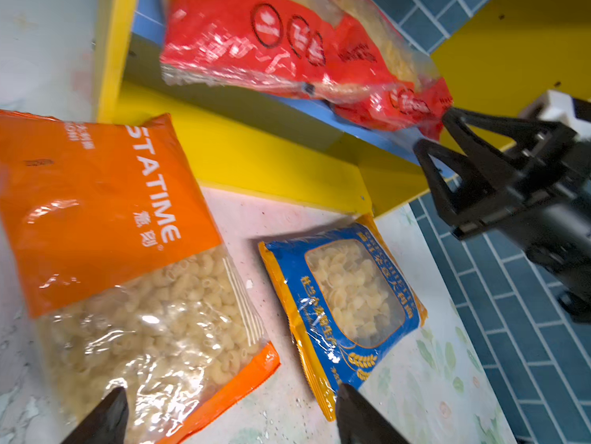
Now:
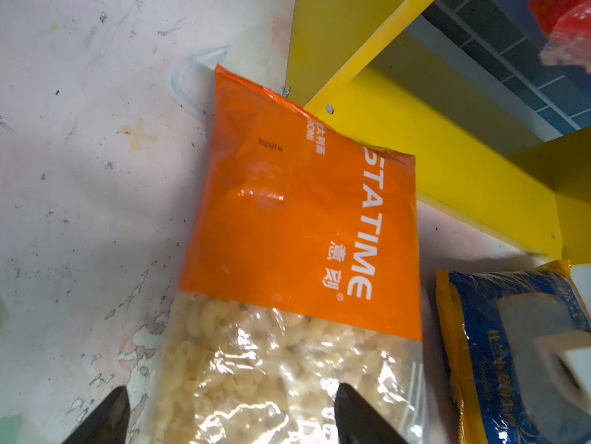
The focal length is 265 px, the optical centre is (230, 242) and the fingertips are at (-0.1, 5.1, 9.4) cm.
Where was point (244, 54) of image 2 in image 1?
[42, 105]
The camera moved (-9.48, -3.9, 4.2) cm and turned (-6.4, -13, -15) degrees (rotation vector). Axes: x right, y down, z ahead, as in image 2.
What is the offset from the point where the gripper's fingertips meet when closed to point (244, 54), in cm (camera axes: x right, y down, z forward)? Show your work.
Same point in image 1: (42, 105)
Lens distortion: small
Without the rotation = (42, 105) rotated by (6.4, 13, 15) degrees = (153, 47)
Disparity in x = 153 - 244 = -91 px
Pixels from centre = 153 - 230 = -77 px
Depth = (focal length · move right - pixels from centre · move ahead) / disparity = (265 · (-9.48) - (-77) · 4.2) / (-91) = (-2512.2 - (-323.4)) / (-91) = -2188.8 / (-91) = 24.1 cm
Right of the camera ≈ 1.3 cm
Down from the camera ≈ -15.9 cm
Offset = (right, down, depth) - fingertips = (1.3, -15.9, 24.1) - (-0.1, 5.1, 9.4) = (1.4, -21.0, 14.7) cm
Between the fingers? no
